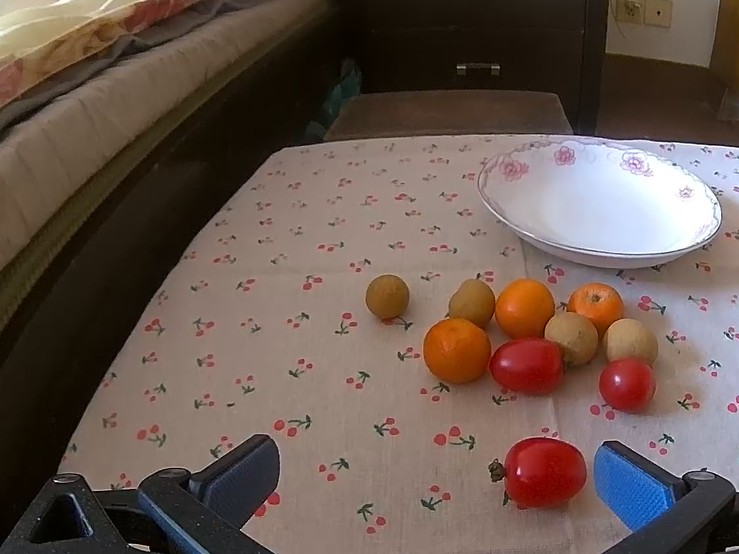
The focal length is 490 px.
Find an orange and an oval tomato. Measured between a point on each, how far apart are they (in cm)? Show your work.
Orange: pixel (524, 303), depth ≈ 26.6 cm
Oval tomato: pixel (527, 365), depth ≈ 24.3 cm
Difference in the image plane ≈ 3.2 cm
Depth difference = 26.6 − 24.3 = 2.3 cm
Distance = √(difference in the image plane² + depth difference²) = √(3.2² + 2.3²) = 3.9 cm
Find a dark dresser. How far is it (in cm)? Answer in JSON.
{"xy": [491, 3], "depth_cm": 85.3}
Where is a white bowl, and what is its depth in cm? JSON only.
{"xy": [597, 202], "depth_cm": 38.0}
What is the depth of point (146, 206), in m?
0.343
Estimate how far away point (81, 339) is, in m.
0.268
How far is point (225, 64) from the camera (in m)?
0.462
